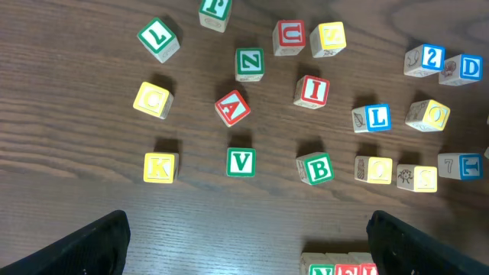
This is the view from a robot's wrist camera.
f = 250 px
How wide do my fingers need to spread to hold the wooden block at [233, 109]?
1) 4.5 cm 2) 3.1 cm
2) 3.1 cm
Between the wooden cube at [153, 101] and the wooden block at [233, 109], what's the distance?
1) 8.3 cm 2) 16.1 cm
1) 8.3 cm
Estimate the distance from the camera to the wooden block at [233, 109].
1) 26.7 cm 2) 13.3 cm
1) 26.7 cm
